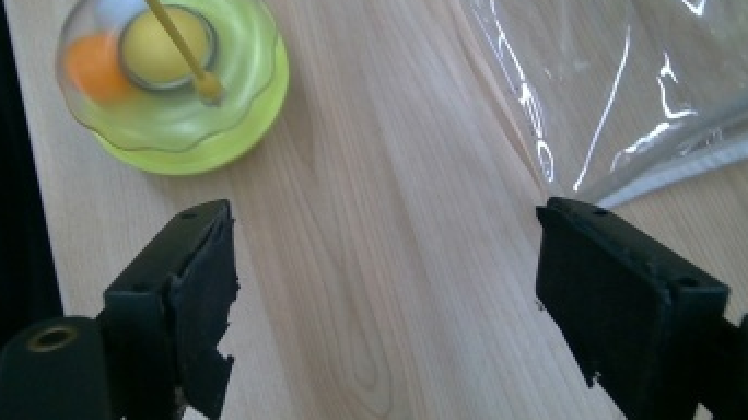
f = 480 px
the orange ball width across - 19 millimeters
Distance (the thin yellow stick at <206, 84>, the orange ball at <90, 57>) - 48 millimeters
